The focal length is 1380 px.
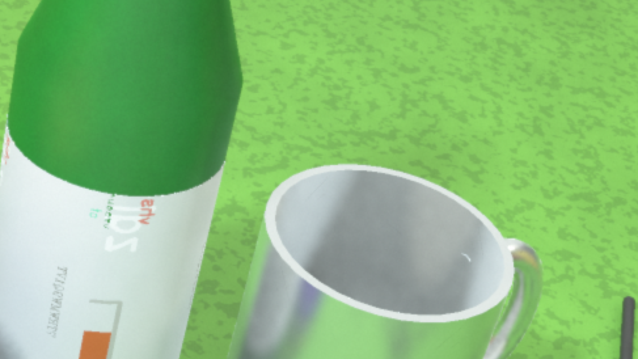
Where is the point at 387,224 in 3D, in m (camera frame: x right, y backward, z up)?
(0.022, -0.446, -0.015)

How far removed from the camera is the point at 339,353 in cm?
38.4

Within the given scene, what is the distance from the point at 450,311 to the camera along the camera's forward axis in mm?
444

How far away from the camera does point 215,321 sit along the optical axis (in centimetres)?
50.6

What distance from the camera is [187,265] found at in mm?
387

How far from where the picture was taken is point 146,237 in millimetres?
368

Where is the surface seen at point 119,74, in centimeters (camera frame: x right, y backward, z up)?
(-4.9, -34.2, 2.6)

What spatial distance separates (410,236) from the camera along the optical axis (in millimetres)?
446

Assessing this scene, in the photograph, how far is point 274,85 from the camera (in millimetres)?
660

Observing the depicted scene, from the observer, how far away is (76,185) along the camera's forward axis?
35.7 centimetres

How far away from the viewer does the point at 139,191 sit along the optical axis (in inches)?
14.10
